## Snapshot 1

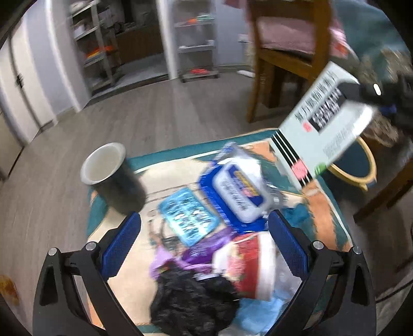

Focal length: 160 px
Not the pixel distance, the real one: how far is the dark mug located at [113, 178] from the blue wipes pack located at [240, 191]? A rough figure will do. 190mm
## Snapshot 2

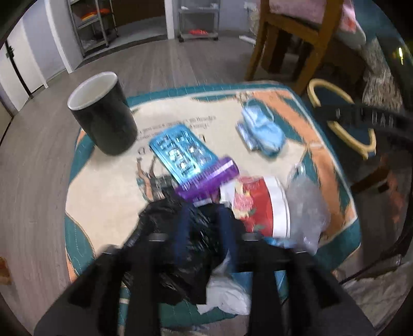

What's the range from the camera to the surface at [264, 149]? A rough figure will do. 232mm
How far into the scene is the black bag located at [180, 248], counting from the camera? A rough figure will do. 78mm
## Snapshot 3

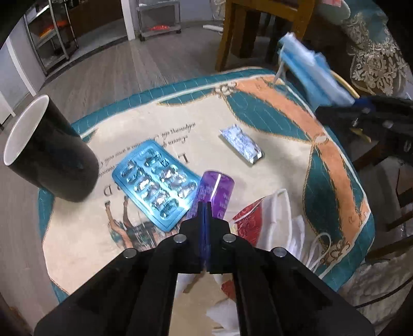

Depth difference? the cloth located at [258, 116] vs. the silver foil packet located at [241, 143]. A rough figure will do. 30mm
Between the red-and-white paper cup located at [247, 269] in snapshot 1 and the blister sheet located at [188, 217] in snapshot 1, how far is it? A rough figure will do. 130mm
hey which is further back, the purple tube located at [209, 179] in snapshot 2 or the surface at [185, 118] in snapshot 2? the surface at [185, 118] in snapshot 2
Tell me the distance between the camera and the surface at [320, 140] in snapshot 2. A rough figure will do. 257mm
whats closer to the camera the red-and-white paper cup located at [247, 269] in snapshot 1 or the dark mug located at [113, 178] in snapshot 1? the red-and-white paper cup
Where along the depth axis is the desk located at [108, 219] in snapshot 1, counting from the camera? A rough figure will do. 261mm
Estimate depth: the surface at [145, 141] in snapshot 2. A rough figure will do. 251mm
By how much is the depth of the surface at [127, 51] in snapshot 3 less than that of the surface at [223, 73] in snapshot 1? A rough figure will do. 576mm
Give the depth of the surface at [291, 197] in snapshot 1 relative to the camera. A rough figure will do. 269mm
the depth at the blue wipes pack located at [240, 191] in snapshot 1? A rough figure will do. 243mm
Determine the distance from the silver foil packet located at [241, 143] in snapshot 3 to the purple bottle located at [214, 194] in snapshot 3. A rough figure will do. 80mm
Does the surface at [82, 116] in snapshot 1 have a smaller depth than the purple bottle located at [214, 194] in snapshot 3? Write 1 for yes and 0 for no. 0
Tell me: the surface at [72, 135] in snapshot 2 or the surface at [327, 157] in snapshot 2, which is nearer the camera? the surface at [327, 157] in snapshot 2
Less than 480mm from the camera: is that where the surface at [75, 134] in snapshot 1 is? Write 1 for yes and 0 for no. 0
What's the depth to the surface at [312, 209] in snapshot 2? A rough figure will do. 148mm
